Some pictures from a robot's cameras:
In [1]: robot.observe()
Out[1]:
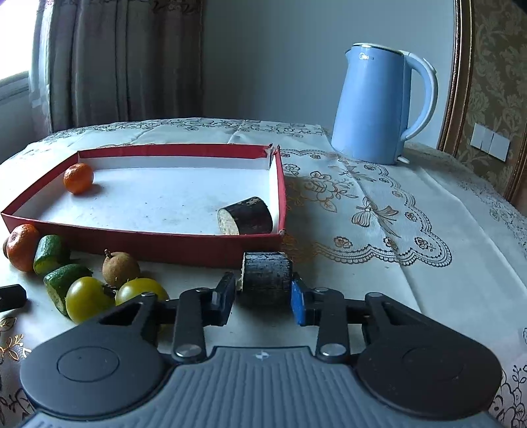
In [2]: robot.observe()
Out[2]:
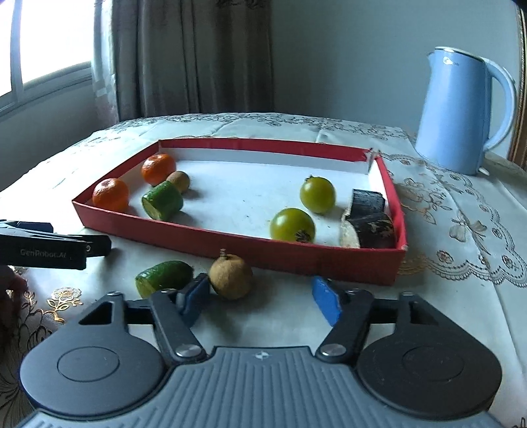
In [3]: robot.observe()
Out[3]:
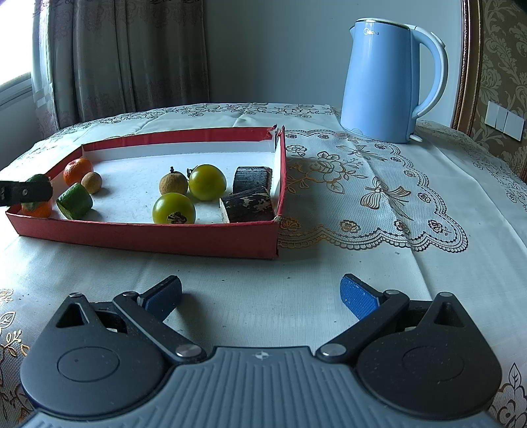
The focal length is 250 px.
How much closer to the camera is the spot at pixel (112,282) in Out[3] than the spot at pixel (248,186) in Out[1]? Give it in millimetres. 139 mm.
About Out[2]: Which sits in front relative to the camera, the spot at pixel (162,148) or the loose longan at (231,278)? The loose longan at (231,278).
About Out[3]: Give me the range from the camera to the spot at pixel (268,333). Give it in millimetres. 129 mm.
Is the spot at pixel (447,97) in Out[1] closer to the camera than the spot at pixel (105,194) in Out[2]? No.
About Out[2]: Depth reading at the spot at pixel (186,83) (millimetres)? 876 mm.
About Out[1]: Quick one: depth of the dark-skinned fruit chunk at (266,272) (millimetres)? 127 mm.
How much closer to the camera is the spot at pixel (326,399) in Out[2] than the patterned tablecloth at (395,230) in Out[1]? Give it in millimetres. 203 mm.
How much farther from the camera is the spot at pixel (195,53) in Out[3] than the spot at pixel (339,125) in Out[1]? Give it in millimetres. 628 mm.
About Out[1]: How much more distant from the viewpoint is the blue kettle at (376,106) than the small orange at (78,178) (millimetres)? 134 mm.
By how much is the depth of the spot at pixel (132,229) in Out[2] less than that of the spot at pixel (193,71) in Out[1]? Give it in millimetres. 956 mm.
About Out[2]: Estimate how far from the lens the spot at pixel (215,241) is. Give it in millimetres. 167 mm.
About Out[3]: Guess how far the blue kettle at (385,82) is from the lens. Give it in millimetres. 335 mm.
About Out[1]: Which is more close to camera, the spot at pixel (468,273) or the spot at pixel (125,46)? The spot at pixel (468,273).
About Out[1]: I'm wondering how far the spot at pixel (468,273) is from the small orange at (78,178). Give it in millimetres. 462 mm.
